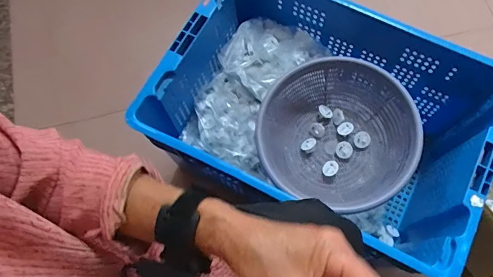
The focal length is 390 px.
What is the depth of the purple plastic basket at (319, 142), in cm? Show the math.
Endpoints: (255, 134), (423, 134)
Actual span ≈ 32.7 cm
Apparent span = 423 − 255 = 168 px
Distance = focal length × actual span / apparent span = 390 × 32.7 / 168 = 75.9 cm
